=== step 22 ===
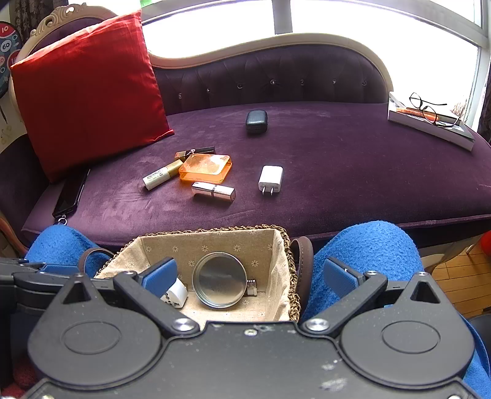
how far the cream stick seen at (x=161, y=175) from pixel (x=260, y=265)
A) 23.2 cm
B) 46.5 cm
A
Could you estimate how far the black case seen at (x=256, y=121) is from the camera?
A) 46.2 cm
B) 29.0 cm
A
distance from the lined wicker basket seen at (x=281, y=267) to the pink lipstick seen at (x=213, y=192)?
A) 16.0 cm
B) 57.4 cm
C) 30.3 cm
A
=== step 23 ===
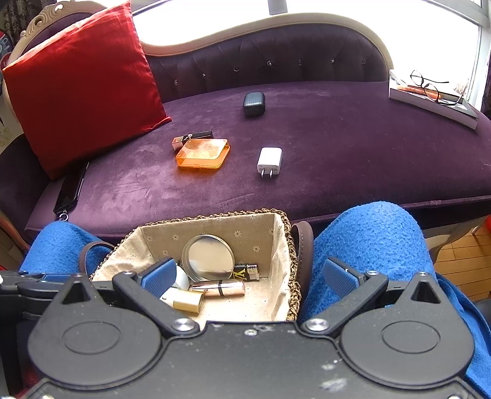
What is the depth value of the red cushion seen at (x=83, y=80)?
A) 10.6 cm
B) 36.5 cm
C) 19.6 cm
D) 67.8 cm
B
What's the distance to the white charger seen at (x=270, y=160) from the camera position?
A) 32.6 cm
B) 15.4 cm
A
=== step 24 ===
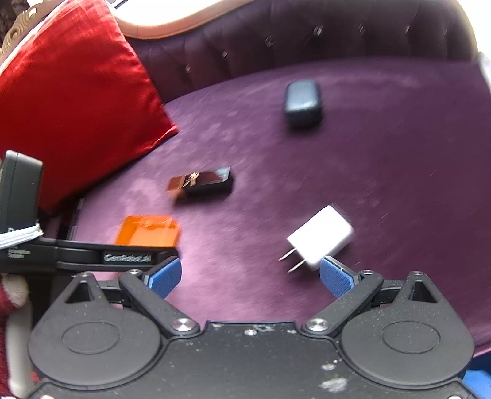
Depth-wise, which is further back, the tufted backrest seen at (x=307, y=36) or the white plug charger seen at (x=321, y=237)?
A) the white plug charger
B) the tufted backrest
B
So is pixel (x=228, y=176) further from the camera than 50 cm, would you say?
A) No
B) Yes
A
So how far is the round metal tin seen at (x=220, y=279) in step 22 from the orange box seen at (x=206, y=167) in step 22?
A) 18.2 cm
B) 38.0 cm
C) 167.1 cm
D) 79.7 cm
A
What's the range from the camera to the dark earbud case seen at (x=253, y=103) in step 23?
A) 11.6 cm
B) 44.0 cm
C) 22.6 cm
B
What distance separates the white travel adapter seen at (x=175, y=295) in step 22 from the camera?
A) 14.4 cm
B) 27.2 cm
B
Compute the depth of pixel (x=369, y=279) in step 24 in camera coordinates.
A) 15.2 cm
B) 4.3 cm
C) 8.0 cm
C
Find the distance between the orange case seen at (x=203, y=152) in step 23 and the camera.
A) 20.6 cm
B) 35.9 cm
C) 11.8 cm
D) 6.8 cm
B
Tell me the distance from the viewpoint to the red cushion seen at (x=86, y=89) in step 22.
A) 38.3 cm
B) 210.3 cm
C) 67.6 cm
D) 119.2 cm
A
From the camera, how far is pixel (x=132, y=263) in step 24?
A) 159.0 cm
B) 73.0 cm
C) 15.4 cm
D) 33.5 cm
C
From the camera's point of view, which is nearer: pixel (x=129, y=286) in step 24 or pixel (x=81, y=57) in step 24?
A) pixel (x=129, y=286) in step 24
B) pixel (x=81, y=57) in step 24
A
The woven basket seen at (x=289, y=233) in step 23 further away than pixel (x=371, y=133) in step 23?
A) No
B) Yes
A
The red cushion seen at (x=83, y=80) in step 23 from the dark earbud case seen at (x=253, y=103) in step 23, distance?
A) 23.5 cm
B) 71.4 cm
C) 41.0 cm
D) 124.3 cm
C
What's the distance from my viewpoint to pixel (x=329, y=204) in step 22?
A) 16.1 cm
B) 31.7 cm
B
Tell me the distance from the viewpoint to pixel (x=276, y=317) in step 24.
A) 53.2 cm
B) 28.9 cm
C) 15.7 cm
C
